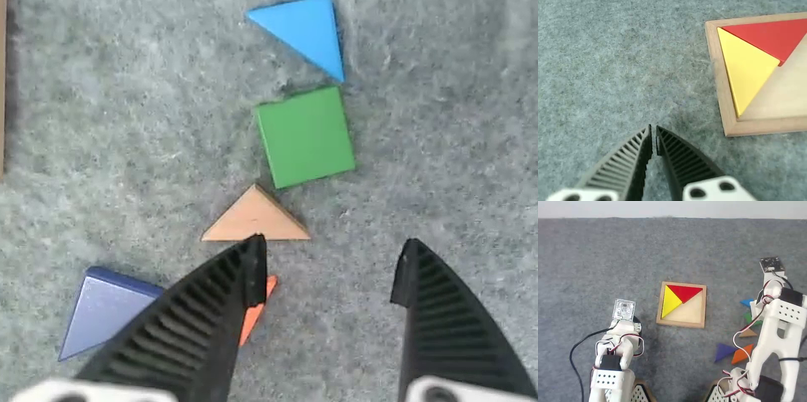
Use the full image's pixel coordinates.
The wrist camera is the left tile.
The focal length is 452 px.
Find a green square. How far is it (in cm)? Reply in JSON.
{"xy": [304, 136], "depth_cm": 19.2}
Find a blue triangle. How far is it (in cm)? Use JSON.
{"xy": [304, 28], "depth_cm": 18.2}
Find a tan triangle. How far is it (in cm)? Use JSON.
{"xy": [257, 219], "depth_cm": 20.3}
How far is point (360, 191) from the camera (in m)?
0.208
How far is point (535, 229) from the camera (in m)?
0.218
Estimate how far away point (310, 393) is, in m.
0.233
